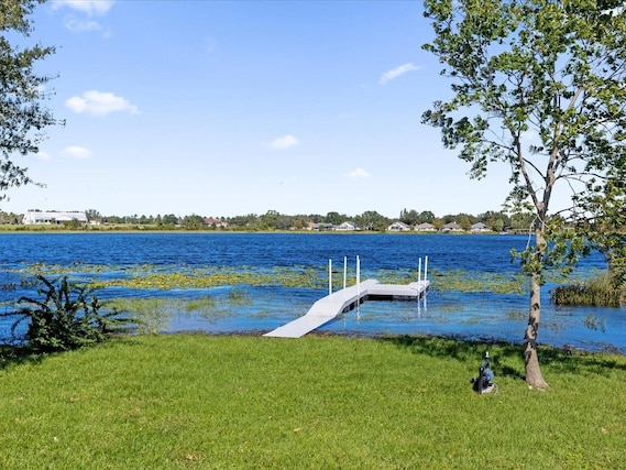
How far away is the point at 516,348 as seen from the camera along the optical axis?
16530 millimetres

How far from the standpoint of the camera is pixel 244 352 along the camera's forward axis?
1486cm

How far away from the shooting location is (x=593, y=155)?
1146 centimetres

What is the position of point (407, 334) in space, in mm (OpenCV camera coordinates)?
(3515, 3679, 20315)

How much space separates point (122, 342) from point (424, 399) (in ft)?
31.0

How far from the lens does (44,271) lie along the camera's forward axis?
4853 cm

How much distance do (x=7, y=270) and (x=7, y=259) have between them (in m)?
19.3

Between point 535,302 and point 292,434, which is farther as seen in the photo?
point 535,302

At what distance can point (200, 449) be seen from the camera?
801 cm

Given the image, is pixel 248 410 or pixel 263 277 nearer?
pixel 248 410

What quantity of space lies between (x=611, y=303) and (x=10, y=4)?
31.1 m

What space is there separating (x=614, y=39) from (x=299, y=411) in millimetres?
9284

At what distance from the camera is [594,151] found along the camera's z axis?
36.9ft

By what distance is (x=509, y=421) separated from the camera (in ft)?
31.4

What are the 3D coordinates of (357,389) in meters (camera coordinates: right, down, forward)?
(0.91, 3.19, 11.34)

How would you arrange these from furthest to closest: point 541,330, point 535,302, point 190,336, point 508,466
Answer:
point 541,330 → point 190,336 → point 535,302 → point 508,466

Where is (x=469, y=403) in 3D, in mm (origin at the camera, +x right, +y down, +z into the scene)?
(3002, 3234, 10493)

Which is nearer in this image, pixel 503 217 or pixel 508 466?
pixel 508 466

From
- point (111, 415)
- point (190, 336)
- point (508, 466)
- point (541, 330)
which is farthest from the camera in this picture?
point (541, 330)

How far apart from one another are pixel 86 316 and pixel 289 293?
19002 mm

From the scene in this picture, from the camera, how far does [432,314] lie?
2652 centimetres

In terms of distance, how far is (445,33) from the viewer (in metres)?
12.1

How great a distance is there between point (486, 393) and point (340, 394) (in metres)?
3.00
